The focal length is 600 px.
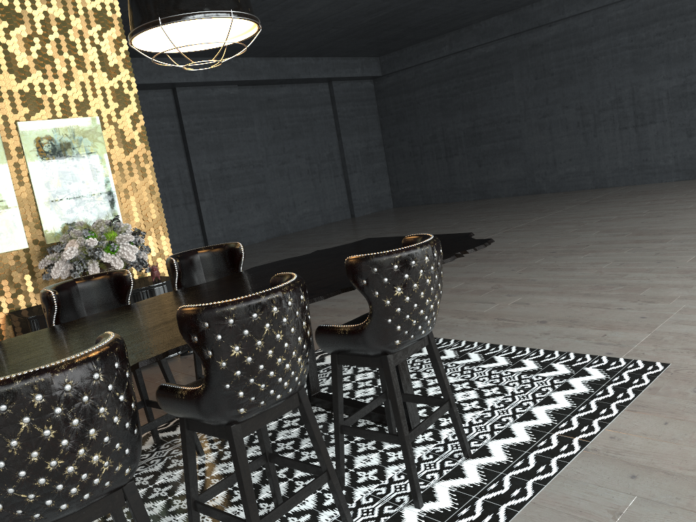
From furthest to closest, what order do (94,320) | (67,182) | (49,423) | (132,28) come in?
(67,182), (94,320), (132,28), (49,423)

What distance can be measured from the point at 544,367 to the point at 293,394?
2.16 m

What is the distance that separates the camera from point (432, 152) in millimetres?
16724

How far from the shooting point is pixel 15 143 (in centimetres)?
519

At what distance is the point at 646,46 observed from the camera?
12.3 meters

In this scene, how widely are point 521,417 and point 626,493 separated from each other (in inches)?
32.0

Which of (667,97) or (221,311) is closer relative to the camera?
(221,311)

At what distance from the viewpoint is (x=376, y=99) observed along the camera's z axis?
699 inches

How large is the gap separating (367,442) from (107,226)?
3.14 meters

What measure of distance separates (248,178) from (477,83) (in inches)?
246

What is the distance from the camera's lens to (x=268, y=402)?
206cm

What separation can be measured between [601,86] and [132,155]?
10.8 metres

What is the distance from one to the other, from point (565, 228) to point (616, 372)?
5.78m

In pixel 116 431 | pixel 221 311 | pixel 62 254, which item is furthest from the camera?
pixel 62 254

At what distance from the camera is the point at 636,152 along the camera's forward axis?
12893 mm

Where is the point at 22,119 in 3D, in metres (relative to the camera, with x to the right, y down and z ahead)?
(-2.83, -1.17, 5.23)

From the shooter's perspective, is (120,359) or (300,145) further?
(300,145)

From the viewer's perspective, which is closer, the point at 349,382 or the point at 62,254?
the point at 349,382

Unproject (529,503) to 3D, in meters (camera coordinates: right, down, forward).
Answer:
(0.73, 1.00, 2.43)

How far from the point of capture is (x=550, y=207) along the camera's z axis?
11752mm

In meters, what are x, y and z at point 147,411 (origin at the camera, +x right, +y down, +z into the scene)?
(-1.19, 0.93, 3.57)

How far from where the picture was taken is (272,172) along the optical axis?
15.4 m

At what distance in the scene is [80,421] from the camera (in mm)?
1525
